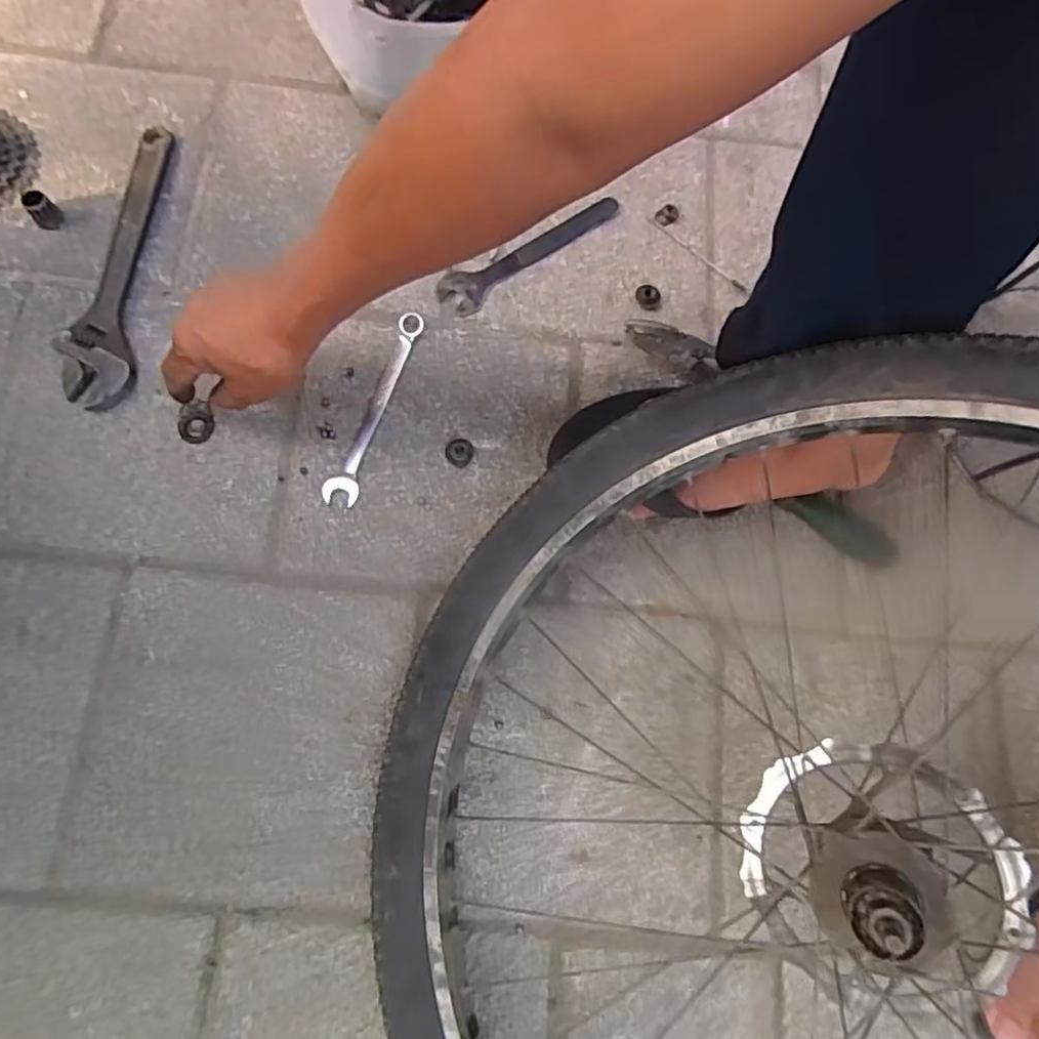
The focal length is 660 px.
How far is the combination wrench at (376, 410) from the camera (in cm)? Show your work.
Opposite edges: (420, 315), (333, 506)
True span parallel to the image plane ≈ 18.1 cm
Apparent span = √((420 − 333)² + (506 − 315)²) = 210 px
Depth = focal length × true span / apparent span = 660 × 18.1 / 210 = 56.9 cm
